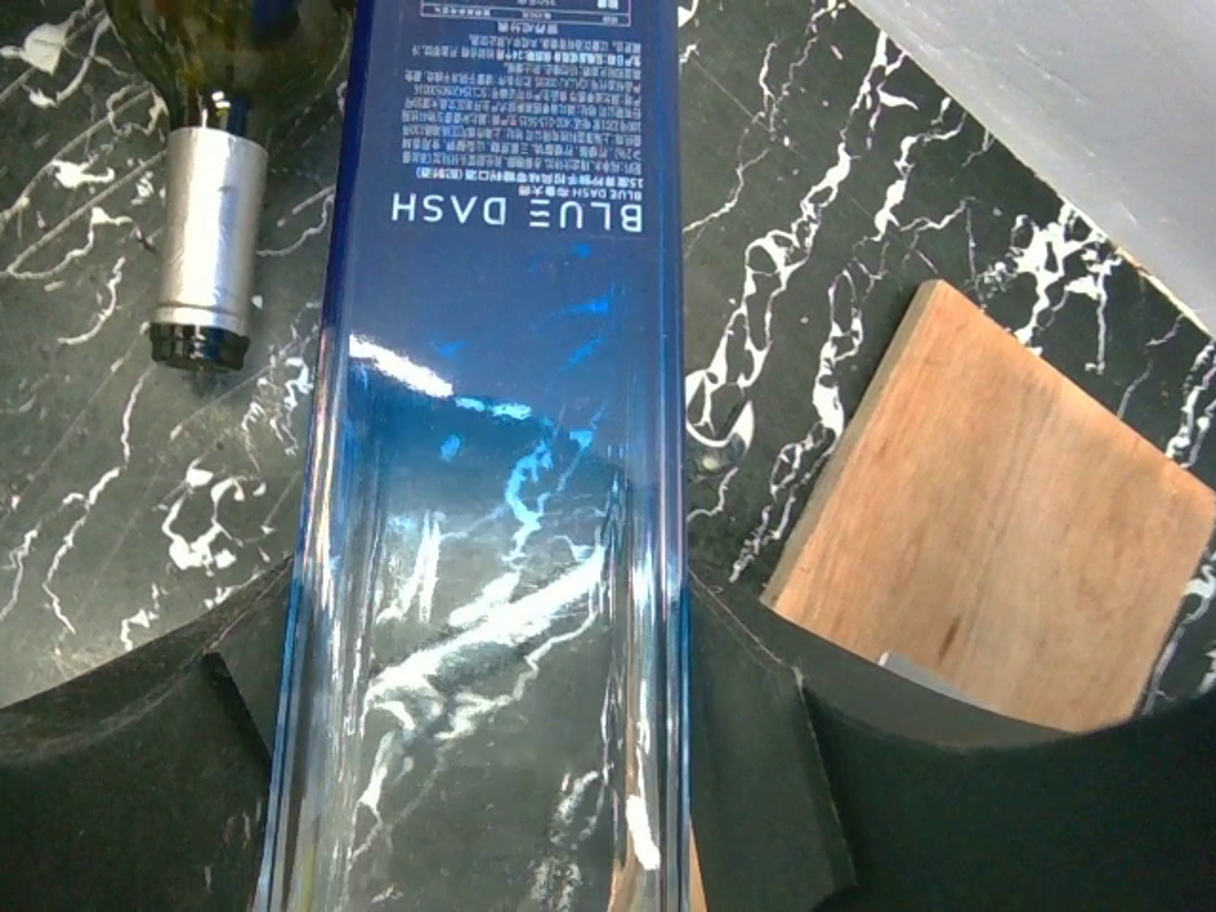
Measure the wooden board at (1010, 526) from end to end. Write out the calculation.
Physical size: about 16.5 cm
Edge pixels: (937, 674), (1079, 390)
Size in the image = sqrt((1079 - 937)^2 + (674 - 390)^2) = 318 px
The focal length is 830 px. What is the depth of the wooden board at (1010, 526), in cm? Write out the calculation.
Depth = focal length * physical size / size in the image = 830 * 16.5 / 318 = 43.1 cm
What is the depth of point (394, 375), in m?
0.127
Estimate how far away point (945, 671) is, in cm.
40.2
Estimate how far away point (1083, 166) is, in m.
0.425
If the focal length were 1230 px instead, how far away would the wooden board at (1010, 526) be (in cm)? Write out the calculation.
Depth = focal length * physical size / size in the image = 1230 * 16.5 / 318 = 63.8 cm
